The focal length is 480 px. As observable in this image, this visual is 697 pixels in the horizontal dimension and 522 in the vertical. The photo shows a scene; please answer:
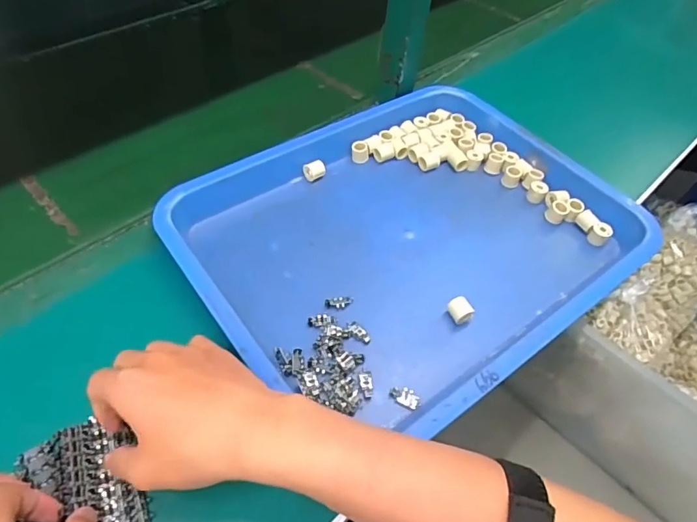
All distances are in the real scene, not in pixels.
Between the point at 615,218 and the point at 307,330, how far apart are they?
36.0cm

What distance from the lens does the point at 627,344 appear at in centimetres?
94.2

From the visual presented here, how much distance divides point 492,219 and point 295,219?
0.732 ft

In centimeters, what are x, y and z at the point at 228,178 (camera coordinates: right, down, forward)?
(-12.8, -8.9, 51.7)

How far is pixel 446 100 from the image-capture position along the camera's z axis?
0.642 meters

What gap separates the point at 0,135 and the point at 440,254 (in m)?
0.699

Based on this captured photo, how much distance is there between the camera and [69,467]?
34.5cm

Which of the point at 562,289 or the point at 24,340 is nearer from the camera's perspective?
the point at 24,340

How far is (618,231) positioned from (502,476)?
0.370 meters

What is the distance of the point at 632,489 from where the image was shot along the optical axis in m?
1.055

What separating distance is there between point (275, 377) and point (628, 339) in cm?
83.2

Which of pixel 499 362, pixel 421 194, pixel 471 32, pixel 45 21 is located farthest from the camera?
pixel 45 21

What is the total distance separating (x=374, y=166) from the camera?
589 millimetres

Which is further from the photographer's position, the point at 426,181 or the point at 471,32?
the point at 471,32

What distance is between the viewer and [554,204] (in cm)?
54.3

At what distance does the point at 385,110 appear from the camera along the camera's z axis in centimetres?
61.6

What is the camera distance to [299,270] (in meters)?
0.479

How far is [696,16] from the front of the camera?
3.291ft

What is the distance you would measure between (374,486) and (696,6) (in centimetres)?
127.3

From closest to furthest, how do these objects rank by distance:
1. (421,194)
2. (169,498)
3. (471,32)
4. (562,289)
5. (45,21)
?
(169,498)
(562,289)
(421,194)
(471,32)
(45,21)

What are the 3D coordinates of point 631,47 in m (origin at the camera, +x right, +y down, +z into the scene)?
(0.559, -0.421, 0.956)

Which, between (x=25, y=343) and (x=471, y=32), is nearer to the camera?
(x=25, y=343)

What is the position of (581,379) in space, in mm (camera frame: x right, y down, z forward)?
(483, 245, 1004)
